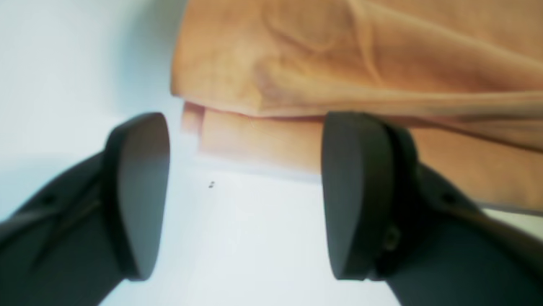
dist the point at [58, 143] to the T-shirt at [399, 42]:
14.2 cm
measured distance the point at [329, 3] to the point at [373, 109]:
4.5 cm
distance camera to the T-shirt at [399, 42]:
16.3 cm
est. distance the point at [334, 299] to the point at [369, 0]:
12.2 cm
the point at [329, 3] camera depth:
15.3 cm
